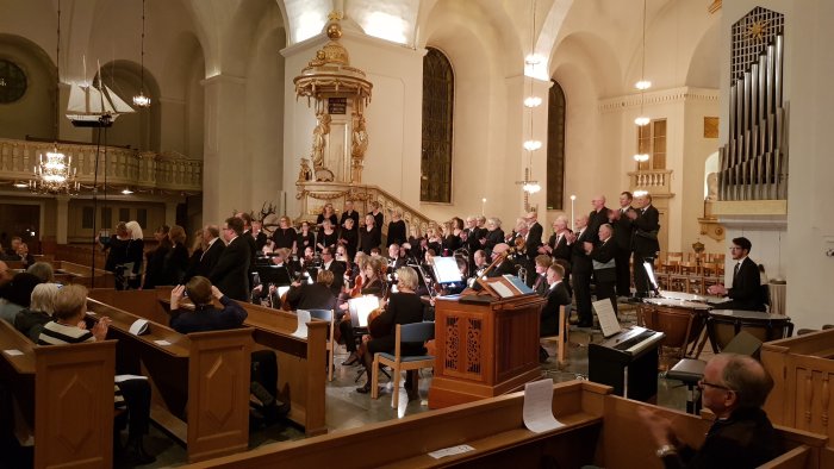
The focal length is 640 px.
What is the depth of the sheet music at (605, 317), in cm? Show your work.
Endpoints: (600, 299), (613, 335)
True size ≈ 29.8 cm
Size in pixels = √((613 - 600)² + (335 - 299)²) = 38 px
Depth = focal length · true size / size in pixels = 640 · 29.8 / 38 = 501.9 cm
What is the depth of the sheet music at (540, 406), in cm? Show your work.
Endpoints: (533, 381), (545, 432)
True size ≈ 24.7 cm
Size in pixels = √((545 - 533)² + (432 - 381)²) = 52 px
Depth = focal length · true size / size in pixels = 640 · 24.7 / 52 = 304.0 cm
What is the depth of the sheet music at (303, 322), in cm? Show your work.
Endpoints: (304, 309), (300, 338)
True size ≈ 23.6 cm
Size in pixels = √((304 - 300)² + (338 - 309)²) = 29 px
Depth = focal length · true size / size in pixels = 640 · 23.6 / 29 = 520.8 cm
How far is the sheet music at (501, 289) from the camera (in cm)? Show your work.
Endpoints: (489, 283), (514, 295)
True size ≈ 23.1 cm
Size in pixels = √((514 - 489)² + (295 - 283)²) = 28 px
Depth = focal length · true size / size in pixels = 640 · 23.1 / 28 = 528.0 cm
